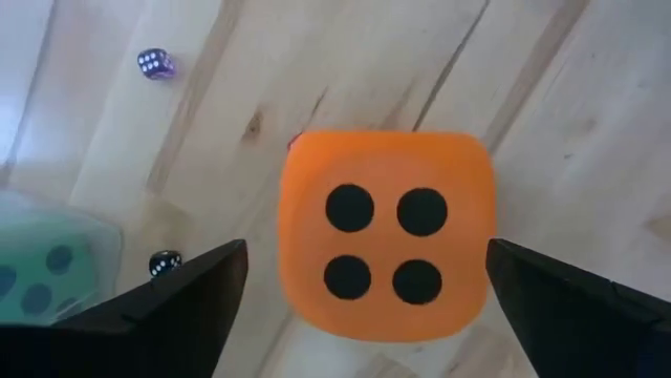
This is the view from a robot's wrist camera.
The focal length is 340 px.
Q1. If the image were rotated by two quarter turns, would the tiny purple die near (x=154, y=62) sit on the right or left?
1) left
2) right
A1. 2)

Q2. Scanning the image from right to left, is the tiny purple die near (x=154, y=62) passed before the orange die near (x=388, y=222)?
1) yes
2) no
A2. 2)

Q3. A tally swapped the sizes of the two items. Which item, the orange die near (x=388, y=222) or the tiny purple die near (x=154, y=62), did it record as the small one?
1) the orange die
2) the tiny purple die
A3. 1)

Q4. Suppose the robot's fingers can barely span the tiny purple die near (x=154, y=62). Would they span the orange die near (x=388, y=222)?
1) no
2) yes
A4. 1)

